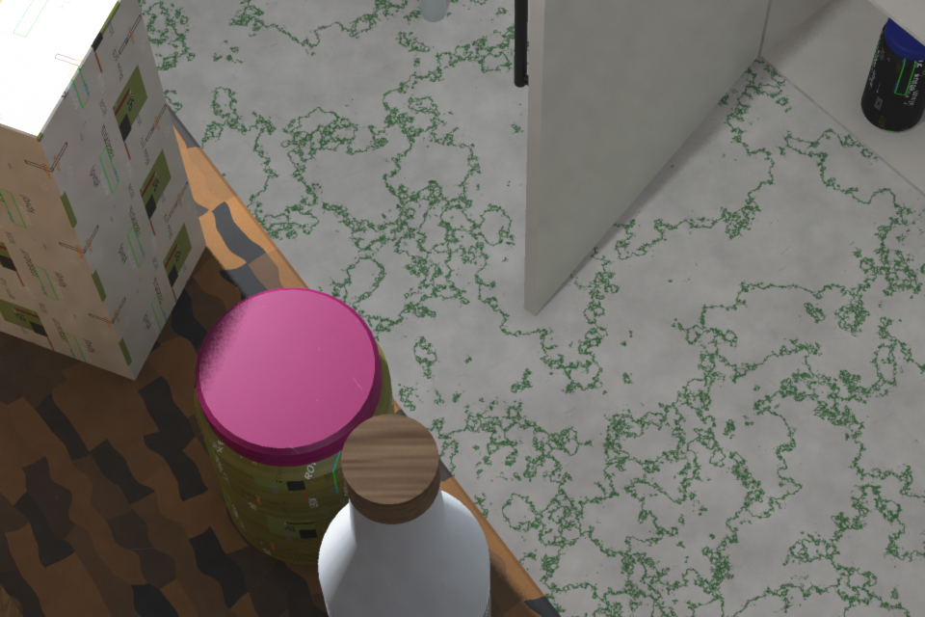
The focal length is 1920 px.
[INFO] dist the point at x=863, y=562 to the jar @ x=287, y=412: 119 cm.
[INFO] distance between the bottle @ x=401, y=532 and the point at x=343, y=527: 5 cm.
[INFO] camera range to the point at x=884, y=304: 193 cm.
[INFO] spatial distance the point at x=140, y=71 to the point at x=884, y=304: 131 cm.
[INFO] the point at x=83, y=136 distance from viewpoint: 72 cm.
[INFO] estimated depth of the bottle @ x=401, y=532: 60 cm.
